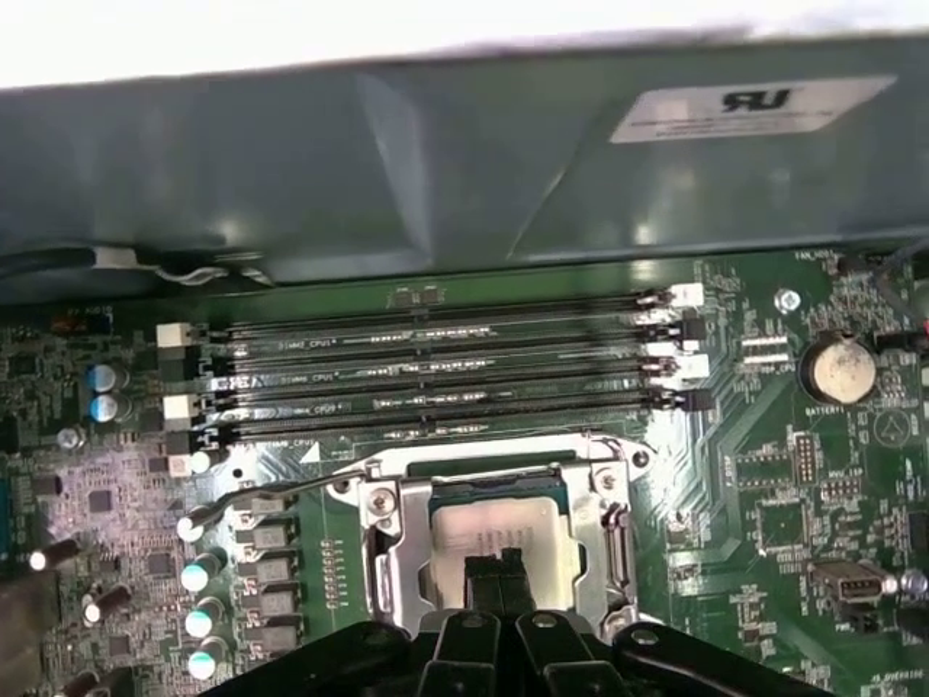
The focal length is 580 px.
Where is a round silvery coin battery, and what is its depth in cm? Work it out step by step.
Location: (838, 369)
Endpoints: (808, 348), (870, 394)
Size in the image = sqrt((870 - 808)^2 + (394 - 348)^2) = 77 px
Physical size: about 2.3 cm
Depth = focal length * physical size / size in the image = 580 * 2.3 / 77 = 17.3 cm
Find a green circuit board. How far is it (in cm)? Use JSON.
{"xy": [815, 463], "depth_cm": 18.5}
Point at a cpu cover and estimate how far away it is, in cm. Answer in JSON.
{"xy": [395, 559], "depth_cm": 16.8}
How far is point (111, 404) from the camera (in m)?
0.17
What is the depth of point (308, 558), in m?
0.18
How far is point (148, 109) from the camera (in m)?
0.07
